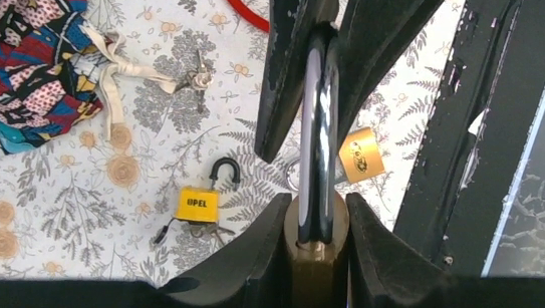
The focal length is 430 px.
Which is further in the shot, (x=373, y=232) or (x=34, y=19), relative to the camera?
(x=34, y=19)

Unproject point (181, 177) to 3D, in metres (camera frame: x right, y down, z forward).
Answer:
(-0.107, 0.027, 0.536)

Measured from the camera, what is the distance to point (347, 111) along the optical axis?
116mm

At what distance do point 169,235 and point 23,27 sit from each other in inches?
11.00

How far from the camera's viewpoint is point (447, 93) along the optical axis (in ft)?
1.583

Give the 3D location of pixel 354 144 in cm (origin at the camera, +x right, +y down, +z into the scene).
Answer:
(9.6, -1.1, 49.2)

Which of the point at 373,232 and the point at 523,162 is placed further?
the point at 523,162

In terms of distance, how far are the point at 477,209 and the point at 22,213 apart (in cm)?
55.5

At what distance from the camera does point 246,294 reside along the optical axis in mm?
62

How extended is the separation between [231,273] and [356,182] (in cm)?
44.8

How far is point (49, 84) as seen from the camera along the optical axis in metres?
0.458

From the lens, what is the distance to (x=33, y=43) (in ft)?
1.618

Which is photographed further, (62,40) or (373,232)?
(62,40)

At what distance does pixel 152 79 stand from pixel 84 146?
0.121m

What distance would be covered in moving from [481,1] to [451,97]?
0.114 m

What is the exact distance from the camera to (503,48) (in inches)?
18.34

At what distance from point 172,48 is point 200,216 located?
0.196 metres

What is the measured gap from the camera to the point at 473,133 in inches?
19.11

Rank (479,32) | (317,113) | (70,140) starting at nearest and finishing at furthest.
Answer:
(317,113) < (479,32) < (70,140)

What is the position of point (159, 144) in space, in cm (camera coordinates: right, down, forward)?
(-13.3, -1.1, 53.3)

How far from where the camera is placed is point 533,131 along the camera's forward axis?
1.560ft

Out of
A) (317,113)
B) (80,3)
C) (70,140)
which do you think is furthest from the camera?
(70,140)

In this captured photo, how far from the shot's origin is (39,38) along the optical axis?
490 mm
